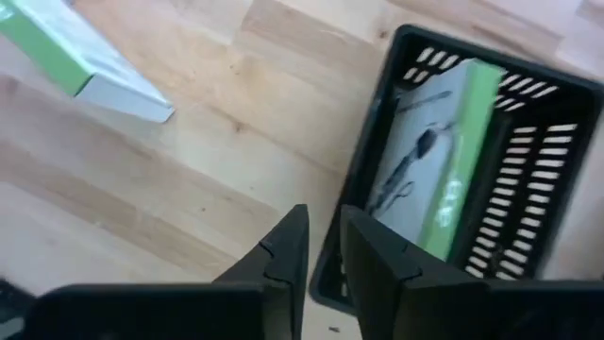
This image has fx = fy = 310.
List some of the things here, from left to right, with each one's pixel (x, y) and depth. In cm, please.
1. green and white box: [68, 49], 14.1 cm
2. green and white box: [424, 177], 13.9 cm
3. black plastic basket: [542, 126], 18.2 cm

